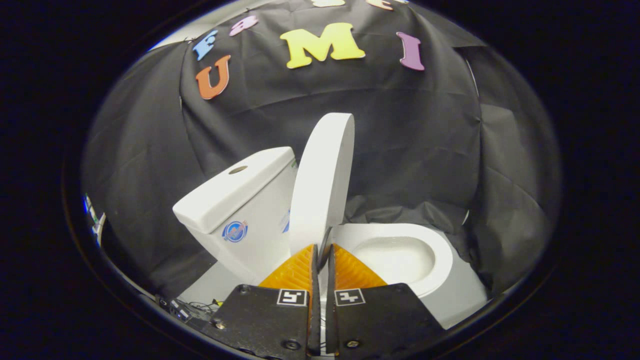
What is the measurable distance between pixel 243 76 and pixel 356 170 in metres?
0.970

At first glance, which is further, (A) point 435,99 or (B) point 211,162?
(B) point 211,162

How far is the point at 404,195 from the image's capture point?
38.67 inches

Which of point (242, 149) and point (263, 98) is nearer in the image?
point (263, 98)

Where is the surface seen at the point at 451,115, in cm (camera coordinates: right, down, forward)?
(69.2, -42.1, 58.4)

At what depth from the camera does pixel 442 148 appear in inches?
28.16

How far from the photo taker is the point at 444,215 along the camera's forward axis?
2.605 feet

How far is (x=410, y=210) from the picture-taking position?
1010 mm

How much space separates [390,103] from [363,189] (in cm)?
62.9

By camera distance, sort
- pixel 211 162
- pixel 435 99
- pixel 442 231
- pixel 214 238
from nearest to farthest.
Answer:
pixel 214 238 → pixel 435 99 → pixel 442 231 → pixel 211 162

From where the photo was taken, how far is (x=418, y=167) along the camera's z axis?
0.859 meters

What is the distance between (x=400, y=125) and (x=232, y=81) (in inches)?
40.39

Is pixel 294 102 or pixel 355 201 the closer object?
pixel 294 102

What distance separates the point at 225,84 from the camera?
658 millimetres

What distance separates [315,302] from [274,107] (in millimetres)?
928

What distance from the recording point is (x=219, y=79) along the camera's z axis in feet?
2.073

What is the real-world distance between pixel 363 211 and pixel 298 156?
24.48 inches

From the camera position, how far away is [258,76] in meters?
0.646

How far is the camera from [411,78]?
22.21 inches

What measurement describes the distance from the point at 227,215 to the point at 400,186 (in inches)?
38.44

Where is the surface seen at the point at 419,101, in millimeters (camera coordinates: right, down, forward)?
(505, -492, 635)

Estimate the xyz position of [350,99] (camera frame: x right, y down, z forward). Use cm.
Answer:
(13.2, -48.3, 70.3)

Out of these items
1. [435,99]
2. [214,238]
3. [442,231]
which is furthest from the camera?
[442,231]
